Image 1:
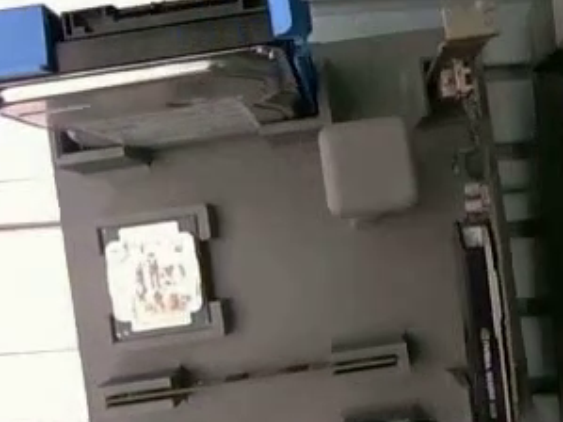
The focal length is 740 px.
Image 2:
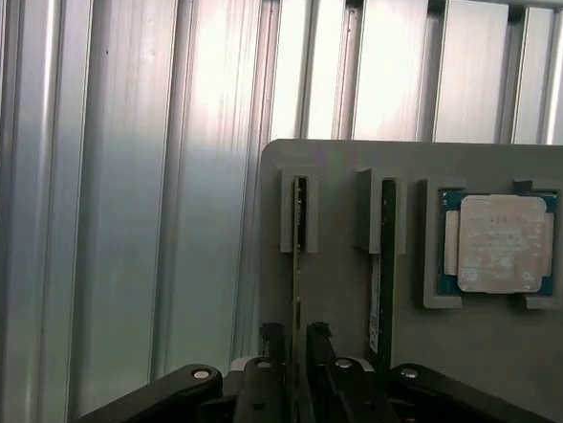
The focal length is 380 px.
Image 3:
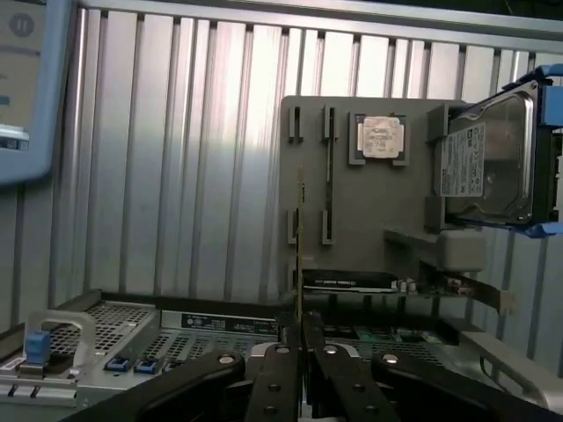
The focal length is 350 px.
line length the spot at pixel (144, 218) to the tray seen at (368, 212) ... 249 millimeters.
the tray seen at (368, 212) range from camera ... 380 millimeters.
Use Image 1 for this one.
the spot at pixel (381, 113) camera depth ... 363 millimeters.
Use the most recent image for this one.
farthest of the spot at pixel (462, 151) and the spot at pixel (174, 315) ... The spot at pixel (174, 315).
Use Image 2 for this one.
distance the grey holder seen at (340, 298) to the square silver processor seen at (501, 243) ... 75 millimeters.
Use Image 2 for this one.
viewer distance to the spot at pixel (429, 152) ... 177 millimeters.
